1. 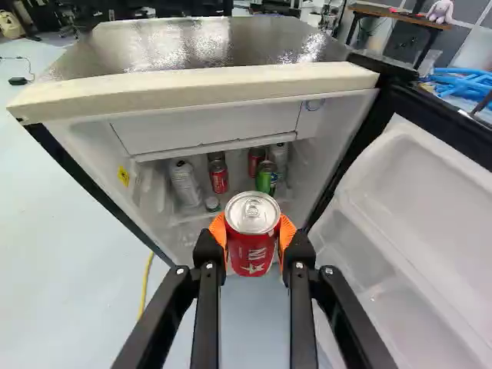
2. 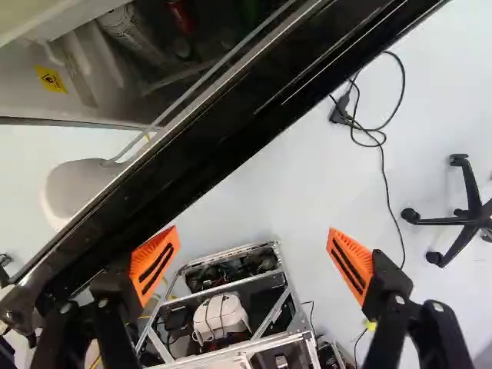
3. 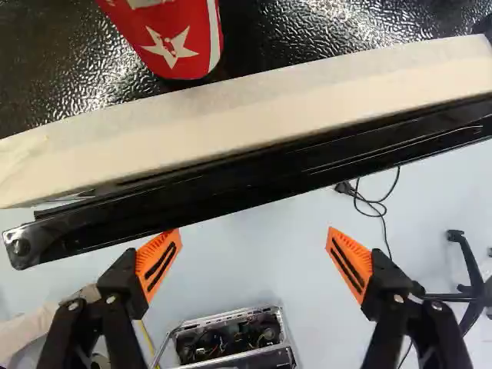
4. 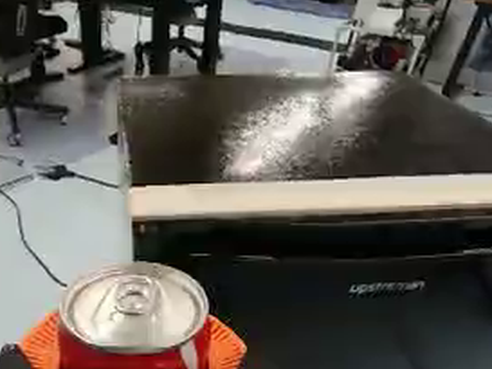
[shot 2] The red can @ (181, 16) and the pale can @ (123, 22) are 134 millimeters apart.
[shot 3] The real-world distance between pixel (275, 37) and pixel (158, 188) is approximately 147 millimeters.
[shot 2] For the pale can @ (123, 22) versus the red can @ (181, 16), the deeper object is the red can.
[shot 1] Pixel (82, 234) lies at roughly 886 millimeters from the camera.
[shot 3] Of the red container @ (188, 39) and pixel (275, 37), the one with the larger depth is pixel (275, 37).
